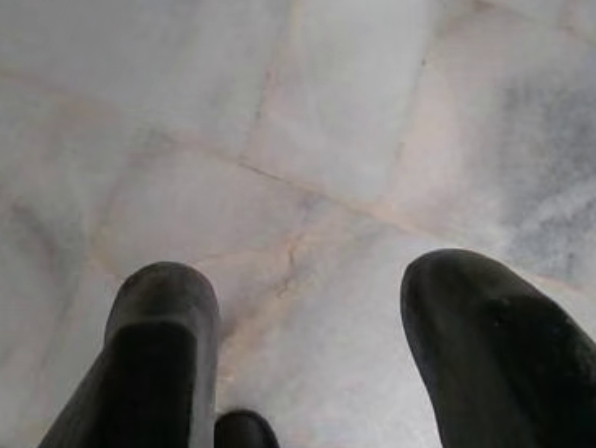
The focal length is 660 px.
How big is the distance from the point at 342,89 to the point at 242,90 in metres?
0.103

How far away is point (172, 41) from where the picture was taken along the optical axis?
0.697 m

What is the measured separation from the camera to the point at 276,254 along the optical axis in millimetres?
667

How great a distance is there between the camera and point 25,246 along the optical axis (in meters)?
0.652

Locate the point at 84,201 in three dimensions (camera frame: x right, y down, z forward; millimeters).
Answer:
(-220, -22, 663)

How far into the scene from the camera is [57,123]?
2.216 feet

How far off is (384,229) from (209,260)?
7.04 inches

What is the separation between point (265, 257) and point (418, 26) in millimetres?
290

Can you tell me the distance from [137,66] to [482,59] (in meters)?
0.358

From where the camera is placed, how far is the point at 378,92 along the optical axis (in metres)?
0.701

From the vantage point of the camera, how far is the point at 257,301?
25.88 inches

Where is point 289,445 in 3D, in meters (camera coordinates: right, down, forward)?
(-0.008, 0.217, 0.635)

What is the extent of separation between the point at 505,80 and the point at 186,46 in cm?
33.2

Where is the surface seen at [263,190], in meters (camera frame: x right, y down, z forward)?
(-0.036, -0.033, 0.677)

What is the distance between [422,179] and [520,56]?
167mm

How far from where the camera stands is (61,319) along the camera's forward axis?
642 mm

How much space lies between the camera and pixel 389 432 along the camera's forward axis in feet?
2.110

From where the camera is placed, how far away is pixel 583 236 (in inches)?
27.27
